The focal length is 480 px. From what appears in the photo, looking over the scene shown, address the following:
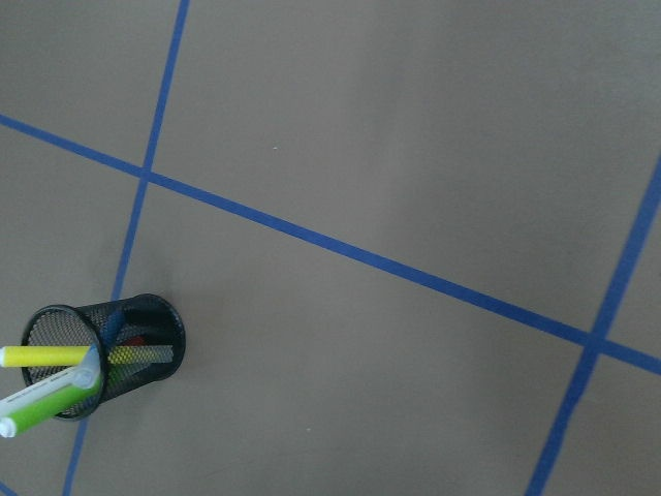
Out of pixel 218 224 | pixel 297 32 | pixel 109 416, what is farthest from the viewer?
pixel 109 416

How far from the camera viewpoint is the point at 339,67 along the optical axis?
0.375 meters

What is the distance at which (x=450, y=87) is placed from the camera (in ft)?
1.131

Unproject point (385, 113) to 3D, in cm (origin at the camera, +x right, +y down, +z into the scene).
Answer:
(4.2, -10.1, 36.3)

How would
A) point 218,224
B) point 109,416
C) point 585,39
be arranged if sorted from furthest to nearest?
1. point 109,416
2. point 218,224
3. point 585,39

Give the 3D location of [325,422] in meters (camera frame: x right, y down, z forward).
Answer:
(-0.004, 0.143, 0.388)

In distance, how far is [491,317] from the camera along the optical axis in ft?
1.115

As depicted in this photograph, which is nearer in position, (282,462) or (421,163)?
(421,163)

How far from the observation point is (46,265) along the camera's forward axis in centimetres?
49.8

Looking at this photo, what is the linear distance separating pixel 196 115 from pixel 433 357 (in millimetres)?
288

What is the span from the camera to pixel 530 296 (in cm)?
33.0

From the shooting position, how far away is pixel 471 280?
1.128 ft

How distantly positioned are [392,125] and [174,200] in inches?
8.29

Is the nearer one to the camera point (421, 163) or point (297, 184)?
point (421, 163)

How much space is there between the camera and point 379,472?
1.223 feet

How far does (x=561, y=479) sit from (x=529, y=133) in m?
0.239

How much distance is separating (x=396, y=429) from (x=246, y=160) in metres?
0.250

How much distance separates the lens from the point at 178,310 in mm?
439

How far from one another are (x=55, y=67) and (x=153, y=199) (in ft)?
0.610

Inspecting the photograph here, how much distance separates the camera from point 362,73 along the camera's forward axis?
36.9cm

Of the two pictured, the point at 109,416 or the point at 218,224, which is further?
the point at 109,416

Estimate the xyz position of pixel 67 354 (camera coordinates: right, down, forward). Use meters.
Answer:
(-0.215, 0.089, 0.389)

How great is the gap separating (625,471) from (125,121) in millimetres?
493
